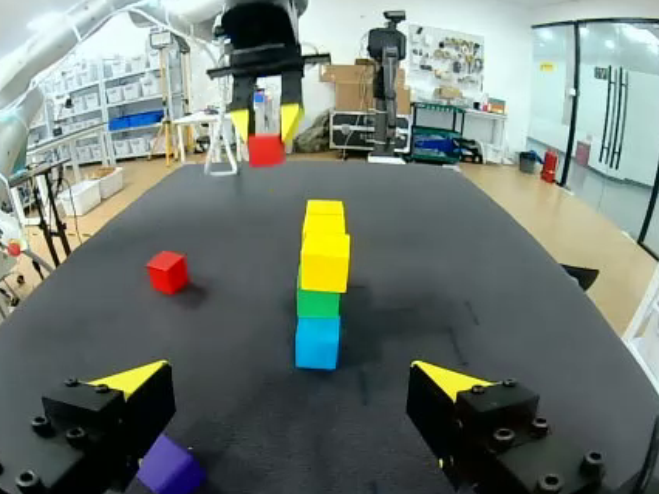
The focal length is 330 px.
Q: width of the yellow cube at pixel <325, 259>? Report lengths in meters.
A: 0.03 m
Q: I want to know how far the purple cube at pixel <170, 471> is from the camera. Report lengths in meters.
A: 0.13 m
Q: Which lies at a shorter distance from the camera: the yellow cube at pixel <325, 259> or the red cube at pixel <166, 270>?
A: The yellow cube
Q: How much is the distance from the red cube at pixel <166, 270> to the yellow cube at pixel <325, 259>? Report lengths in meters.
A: 0.17 m
